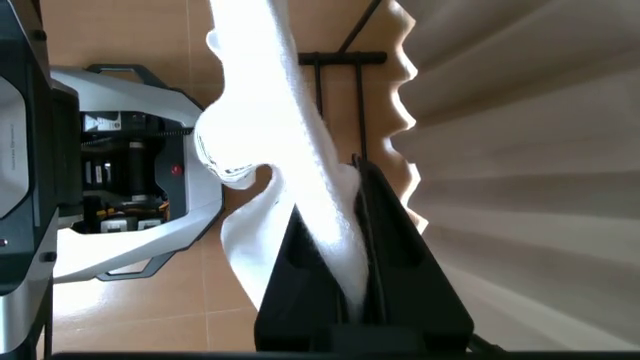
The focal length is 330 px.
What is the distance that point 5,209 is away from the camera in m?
0.296

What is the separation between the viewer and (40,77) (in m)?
0.335

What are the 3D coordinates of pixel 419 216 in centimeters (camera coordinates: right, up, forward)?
(39.2, -14.2, 126.5)

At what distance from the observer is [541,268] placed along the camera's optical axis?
70.1cm

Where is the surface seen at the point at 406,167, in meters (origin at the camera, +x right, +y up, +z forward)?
(0.352, 0.053, 1.308)

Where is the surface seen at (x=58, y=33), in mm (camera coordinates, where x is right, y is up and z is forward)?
(-835, 469, 1001)

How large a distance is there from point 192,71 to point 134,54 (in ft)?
0.620

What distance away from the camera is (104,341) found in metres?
1.029

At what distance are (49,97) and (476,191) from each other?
0.935 metres

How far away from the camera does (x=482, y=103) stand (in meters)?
0.904

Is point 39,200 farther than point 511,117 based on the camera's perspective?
No

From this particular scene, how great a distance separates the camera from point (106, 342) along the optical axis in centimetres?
103.1

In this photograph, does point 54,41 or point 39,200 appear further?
point 54,41

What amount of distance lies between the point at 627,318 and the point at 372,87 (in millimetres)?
1009

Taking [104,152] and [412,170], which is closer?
[104,152]

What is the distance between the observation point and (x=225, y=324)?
3.668 feet

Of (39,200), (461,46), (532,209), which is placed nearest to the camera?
(39,200)

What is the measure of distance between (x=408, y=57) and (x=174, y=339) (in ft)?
4.449

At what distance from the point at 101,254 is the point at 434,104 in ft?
3.681

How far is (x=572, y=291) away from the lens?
620mm

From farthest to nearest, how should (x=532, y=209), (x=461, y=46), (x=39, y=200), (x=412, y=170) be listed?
(x=412, y=170), (x=461, y=46), (x=532, y=209), (x=39, y=200)

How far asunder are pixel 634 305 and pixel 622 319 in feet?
0.102

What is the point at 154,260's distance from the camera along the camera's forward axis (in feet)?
2.888
